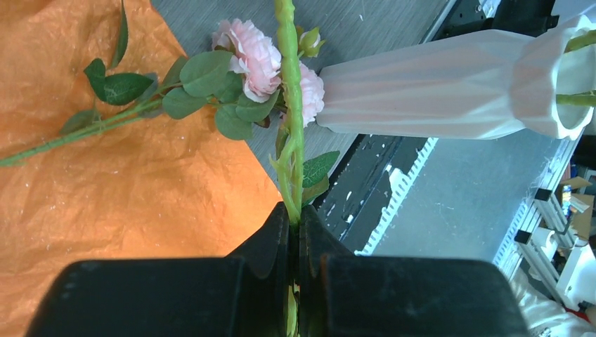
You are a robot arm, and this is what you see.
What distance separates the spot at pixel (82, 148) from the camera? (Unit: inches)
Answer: 10.1 inches
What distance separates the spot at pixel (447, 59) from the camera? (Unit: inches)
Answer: 8.4 inches
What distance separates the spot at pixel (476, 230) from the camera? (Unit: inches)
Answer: 23.3 inches
